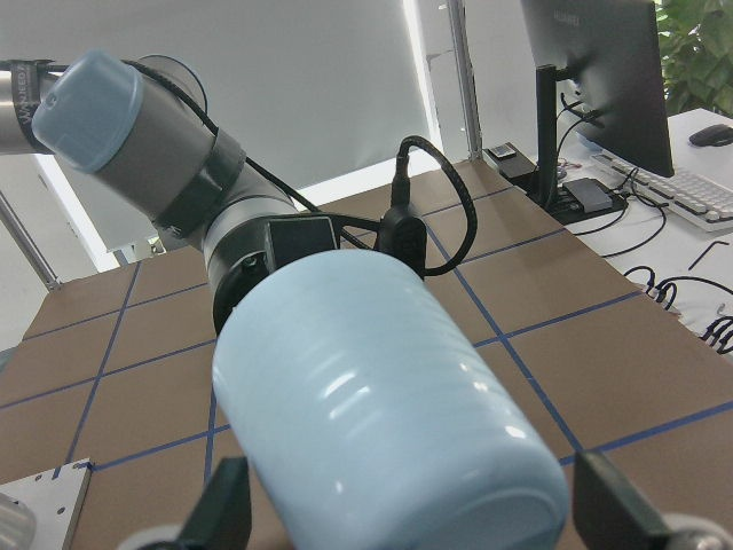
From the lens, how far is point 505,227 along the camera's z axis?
112.0 cm

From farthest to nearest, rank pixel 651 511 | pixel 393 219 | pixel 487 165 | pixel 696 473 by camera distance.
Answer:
pixel 487 165
pixel 696 473
pixel 393 219
pixel 651 511

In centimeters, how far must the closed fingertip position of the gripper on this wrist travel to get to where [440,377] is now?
4.5

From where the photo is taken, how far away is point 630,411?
0.675m

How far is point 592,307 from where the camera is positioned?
2.800ft

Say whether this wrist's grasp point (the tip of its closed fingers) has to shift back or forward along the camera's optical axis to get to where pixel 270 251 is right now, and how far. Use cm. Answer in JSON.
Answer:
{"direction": "forward", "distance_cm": 5.2}

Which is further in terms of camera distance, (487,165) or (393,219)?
(487,165)

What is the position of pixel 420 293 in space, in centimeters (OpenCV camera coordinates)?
(1.6, 0.6, 16.6)

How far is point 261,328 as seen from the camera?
15.3 centimetres

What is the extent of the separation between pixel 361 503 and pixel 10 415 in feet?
3.683

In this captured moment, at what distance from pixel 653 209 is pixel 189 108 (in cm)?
107.9

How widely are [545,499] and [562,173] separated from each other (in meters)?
1.356

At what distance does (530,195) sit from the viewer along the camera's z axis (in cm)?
131.3

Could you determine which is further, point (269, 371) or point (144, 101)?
point (144, 101)

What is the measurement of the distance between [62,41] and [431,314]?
2.078 metres

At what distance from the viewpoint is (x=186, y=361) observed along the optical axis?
995mm

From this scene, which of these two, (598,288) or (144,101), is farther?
(598,288)

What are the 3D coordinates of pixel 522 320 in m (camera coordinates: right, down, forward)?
(0.250, 0.073, 0.866)

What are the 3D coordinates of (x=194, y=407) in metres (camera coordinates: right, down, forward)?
(-0.289, 0.219, 0.881)

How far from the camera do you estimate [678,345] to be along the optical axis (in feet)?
2.445

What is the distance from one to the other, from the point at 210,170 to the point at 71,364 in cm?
91.1

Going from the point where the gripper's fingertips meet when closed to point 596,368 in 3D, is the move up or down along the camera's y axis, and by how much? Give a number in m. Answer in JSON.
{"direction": "down", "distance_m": 0.073}

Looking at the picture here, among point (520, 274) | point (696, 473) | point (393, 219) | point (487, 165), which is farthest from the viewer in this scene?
point (487, 165)

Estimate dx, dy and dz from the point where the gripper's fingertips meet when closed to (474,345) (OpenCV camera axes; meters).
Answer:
(0.156, 0.054, 0.686)

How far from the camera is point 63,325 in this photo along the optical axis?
1224mm

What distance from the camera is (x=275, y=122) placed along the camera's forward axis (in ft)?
6.687

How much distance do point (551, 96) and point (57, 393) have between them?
3.801 feet
